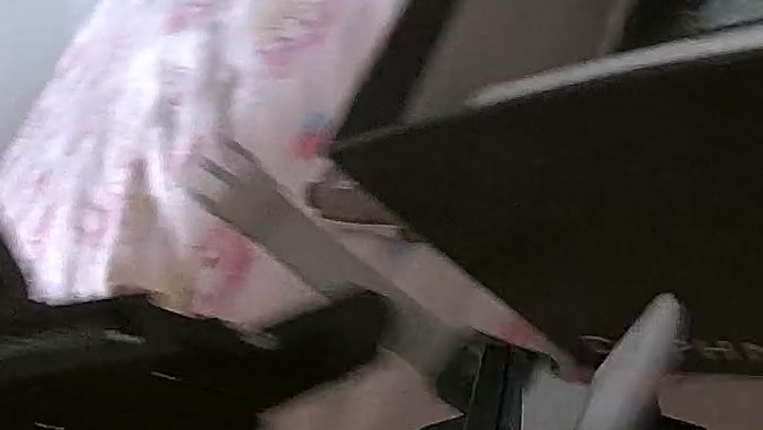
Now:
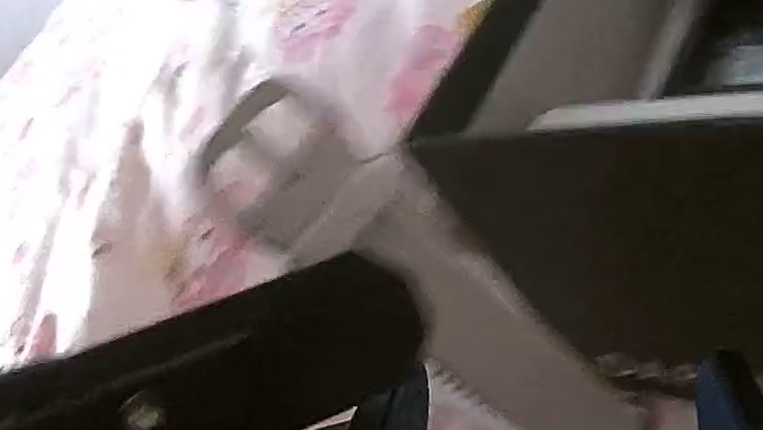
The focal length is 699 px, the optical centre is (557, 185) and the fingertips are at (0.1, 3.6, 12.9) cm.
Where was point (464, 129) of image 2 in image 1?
[400, 119]
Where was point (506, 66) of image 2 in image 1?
[441, 47]
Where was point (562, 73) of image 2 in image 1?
[510, 48]
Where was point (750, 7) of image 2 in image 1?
out of view
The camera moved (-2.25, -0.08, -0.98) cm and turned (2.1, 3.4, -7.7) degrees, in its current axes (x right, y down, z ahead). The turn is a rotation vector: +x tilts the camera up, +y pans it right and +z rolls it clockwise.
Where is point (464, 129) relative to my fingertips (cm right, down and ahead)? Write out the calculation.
In image 1: (400, 119)
Lens distortion: small
Corrected for the turn = (400, 119) rotated by (-2.1, -3.4, 7.7) degrees = (365, 120)
Shift in x = 365 - 464 = -99 px
Pixels from centre = 365 - 557 = -192 px
Depth = (focal length * move right - pixels from centre * move ahead) / shift = (699 * (-2.25) - (-192) * (-0.98)) / (-99) = (-1572.75 - 188.16) / (-99) = -1760.91 / (-99) = 17.8 cm
Right of the camera = (x - centre x) * depth / focal length = (464 - 557) * 17.8 / 699 = -2.4 cm
Down from the camera = (y - centre y) * depth / focal length = (129 - 185) * 17.8 / 699 = -1.4 cm
Offset = (right, down, depth) - fingertips = (-2.4, -1.4, 17.8) - (0.1, 3.6, 12.9) = (-2.5, -5.0, 4.9) cm
Between the fingers? no
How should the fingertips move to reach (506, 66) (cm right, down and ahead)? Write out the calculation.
In image 1: (441, 47)
Lens distortion: small
Corrected for the turn = (441, 47) rotated by (-2.1, -3.4, 7.7) degrees = (417, 55)
Shift in x = 417 - 506 = -89 px
Pixels from centre = 417 - 557 = -140 px
Depth = (focal length * move right - pixels from centre * move ahead) / shift = (699 * (-2.25) - (-140) * (-0.98)) / (-89) = (-1572.75 - 137.2) / (-89) = -1709.95 / (-89) = 19.2 cm
Right of the camera = (x - centre x) * depth / focal length = (506 - 557) * 19.2 / 699 = -1.4 cm
Down from the camera = (y - centre y) * depth / focal length = (66 - 185) * 19.2 / 699 = -3.3 cm
Offset = (right, down, depth) - fingertips = (-1.4, -3.3, 19.2) - (0.1, 3.6, 12.9) = (-1.5, -6.9, 6.3) cm
Between the fingers? no
